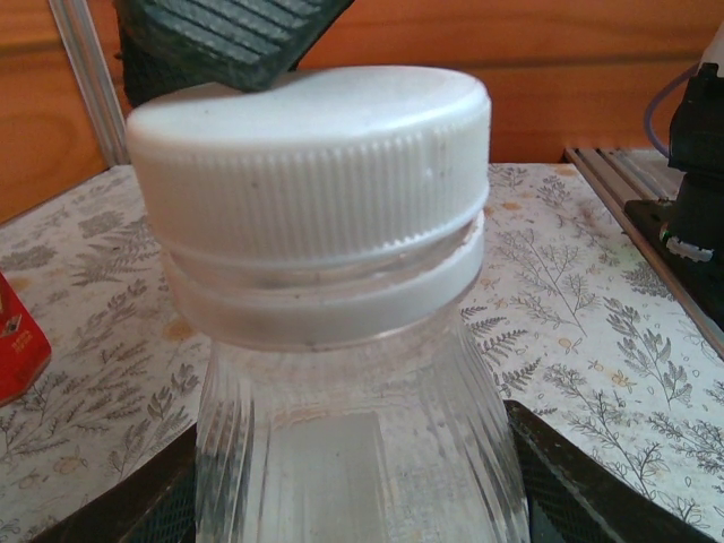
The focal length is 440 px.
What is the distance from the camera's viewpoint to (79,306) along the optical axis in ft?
1.23

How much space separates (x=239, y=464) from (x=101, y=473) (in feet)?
0.72

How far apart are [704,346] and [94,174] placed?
0.80 meters

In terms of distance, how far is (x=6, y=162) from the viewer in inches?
22.95

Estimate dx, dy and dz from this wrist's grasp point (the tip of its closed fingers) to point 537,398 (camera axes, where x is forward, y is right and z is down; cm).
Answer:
(16.9, 10.4, 4.4)

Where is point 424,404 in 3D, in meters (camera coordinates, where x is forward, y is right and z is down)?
(0.072, 0.010, 0.022)

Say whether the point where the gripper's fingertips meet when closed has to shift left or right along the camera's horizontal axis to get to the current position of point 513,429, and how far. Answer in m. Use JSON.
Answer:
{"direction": "right", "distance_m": 0.028}

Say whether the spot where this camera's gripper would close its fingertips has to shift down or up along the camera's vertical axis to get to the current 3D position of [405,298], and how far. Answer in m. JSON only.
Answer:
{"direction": "up", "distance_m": 0.029}

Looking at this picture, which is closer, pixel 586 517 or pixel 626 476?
pixel 586 517

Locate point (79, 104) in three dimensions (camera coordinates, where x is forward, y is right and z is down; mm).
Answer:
(694, -450, -264)

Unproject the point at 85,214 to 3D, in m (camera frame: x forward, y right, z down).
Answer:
(0.549, -0.348, -0.071)

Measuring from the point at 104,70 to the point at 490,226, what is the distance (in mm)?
646

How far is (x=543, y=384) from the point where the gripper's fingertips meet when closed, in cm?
21.4

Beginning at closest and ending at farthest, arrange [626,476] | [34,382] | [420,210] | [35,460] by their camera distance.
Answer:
[420,210] < [626,476] < [35,460] < [34,382]

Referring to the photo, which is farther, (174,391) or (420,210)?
(174,391)

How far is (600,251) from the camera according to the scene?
407 millimetres

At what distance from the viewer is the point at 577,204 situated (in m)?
0.50

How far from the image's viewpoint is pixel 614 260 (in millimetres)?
392

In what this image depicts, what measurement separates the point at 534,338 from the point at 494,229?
0.17 m

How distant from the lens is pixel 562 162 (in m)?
0.67

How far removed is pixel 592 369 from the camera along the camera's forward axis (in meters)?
0.28

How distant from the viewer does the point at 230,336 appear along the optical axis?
0.212 ft

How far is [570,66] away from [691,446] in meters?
0.53

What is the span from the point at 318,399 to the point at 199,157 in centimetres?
4.0

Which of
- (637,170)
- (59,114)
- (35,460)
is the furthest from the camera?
(59,114)

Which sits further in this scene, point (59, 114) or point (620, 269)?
point (59, 114)

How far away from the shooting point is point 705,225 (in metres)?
0.36
